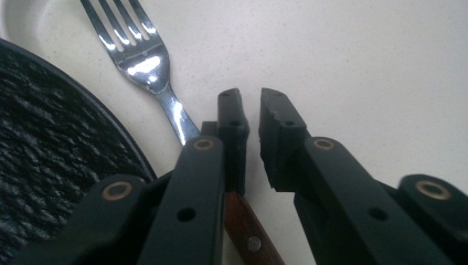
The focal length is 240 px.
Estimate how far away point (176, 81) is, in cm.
11.4
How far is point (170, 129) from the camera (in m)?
0.110
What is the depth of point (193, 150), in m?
0.076
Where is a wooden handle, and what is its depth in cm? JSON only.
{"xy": [252, 242], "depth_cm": 10.0}
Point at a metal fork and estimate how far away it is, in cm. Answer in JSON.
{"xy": [141, 59], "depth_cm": 11.1}
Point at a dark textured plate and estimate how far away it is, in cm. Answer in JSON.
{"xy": [68, 146], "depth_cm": 8.9}
